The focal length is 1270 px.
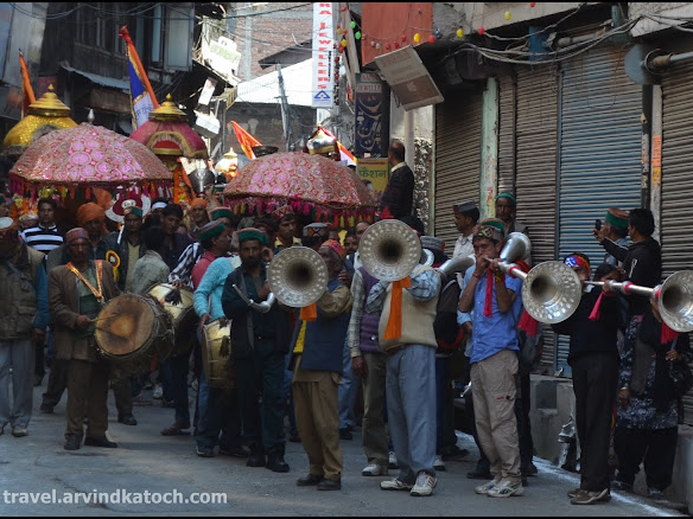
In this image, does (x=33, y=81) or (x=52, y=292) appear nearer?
(x=52, y=292)

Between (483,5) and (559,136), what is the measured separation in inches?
78.6

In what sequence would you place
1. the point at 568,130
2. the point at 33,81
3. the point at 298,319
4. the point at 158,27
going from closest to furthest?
the point at 298,319, the point at 568,130, the point at 33,81, the point at 158,27

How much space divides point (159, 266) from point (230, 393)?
216cm

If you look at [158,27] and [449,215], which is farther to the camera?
[158,27]

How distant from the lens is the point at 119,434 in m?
11.2

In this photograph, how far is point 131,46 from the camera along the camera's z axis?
23123 mm

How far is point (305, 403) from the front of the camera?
355 inches

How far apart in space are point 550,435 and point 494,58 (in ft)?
15.3

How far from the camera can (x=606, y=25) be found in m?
12.4

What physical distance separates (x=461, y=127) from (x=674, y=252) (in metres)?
5.65

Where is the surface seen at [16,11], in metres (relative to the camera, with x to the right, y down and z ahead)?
(-6.69, -5.03, 25.70)

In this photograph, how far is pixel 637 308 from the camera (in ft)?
29.4

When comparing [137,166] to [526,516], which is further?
[137,166]

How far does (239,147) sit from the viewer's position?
2244 inches

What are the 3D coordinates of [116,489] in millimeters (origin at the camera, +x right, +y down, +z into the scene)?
(-1503, 1511, 8321)

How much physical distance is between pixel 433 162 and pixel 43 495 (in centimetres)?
1026

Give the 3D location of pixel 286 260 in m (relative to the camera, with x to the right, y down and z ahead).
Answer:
(-0.43, 0.00, 9.13)

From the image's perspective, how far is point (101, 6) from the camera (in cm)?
3366

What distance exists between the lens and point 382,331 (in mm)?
8939

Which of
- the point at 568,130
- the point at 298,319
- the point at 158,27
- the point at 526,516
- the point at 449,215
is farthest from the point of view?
the point at 158,27

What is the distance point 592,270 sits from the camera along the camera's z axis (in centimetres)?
1256

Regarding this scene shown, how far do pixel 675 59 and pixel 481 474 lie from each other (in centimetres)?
403
